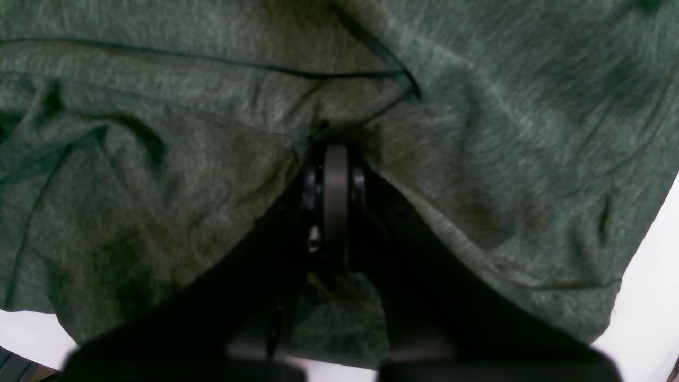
Question: Estimate the distance between the camera and the point at [344, 81]. I need it in cm. Leave out the unit.
Answer: 10.1

Question: What's the distance to the point at [508, 114] from the camera position? I need it in cm. Leave out the unit.
Answer: 10.2

Question: Say how far the point at [344, 81] is from the point at [508, 114]. I need it in cm. Leave out the unit.
Answer: 5.9

Question: Report the depth value at the point at [220, 237]. I need it in cm. Leave out the unit.
Answer: 11.9

Question: So how far away from us is the point at [562, 235] in this picture? I need it in cm. Leave out the unit.
Answer: 11.5

Question: Is the point at [529, 176] less than 24 cm away from where the picture was taken?
Answer: Yep.

Question: What depth would a depth sensor at the camera report for the point at [529, 101]? I need it in cm. Leave out the unit.
Answer: 10.1

Question: Please report the distance between the lens and the point at [581, 132]. I need it in cm. Leave out the unit.
Answer: 10.5

